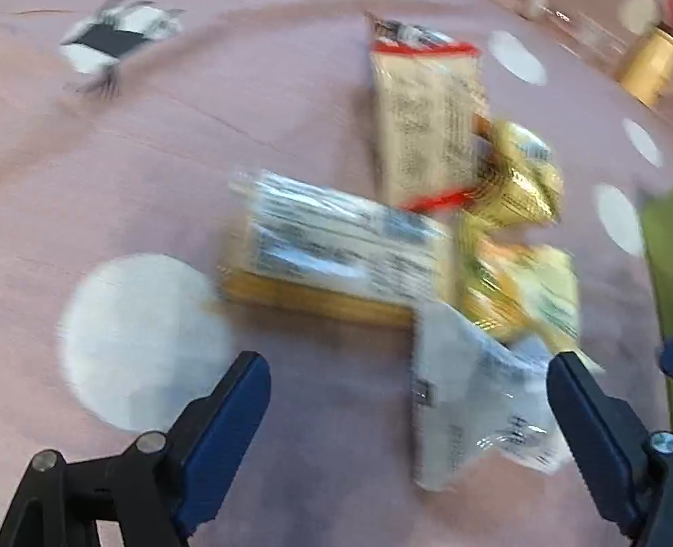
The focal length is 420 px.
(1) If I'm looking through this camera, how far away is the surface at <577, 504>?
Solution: Roughly 17.3 centimeters
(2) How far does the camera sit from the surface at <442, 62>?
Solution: Roughly 19.6 centimeters
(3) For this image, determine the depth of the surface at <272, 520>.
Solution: Roughly 13.6 centimeters
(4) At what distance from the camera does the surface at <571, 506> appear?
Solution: Roughly 17.2 centimeters
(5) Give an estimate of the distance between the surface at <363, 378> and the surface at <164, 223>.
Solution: Roughly 10.8 centimeters
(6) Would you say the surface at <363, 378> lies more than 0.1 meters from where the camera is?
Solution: Yep
